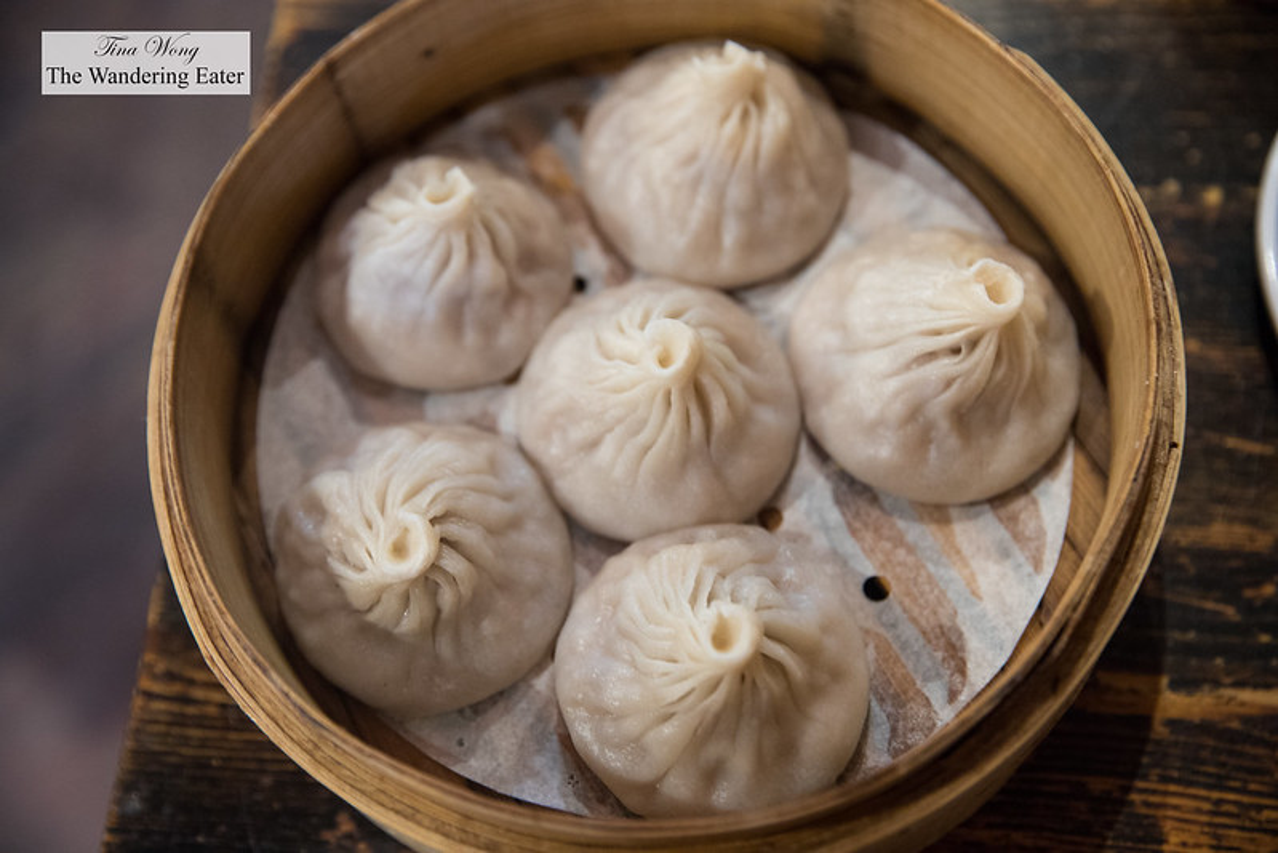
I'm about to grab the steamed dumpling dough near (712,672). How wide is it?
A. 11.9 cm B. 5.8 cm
B
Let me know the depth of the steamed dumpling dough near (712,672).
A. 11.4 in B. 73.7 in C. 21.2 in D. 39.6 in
A
